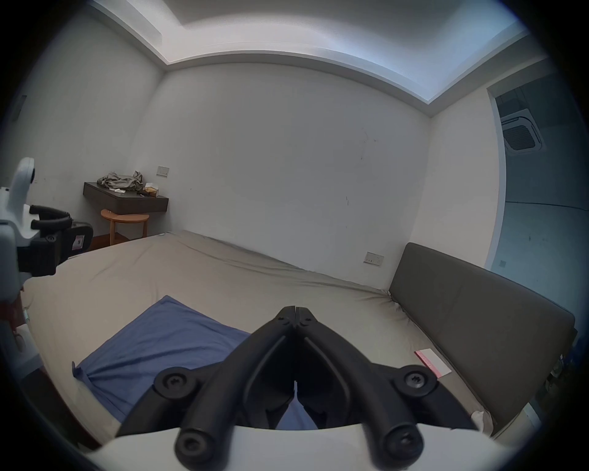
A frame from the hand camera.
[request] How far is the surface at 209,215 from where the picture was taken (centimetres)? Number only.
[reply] 143.2
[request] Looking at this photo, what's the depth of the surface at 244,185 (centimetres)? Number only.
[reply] 138.2
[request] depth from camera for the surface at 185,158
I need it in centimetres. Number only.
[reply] 136.5
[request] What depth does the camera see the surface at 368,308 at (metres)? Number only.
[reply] 1.033
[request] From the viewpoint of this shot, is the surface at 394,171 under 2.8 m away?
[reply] Yes.
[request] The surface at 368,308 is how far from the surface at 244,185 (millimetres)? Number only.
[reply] 1324
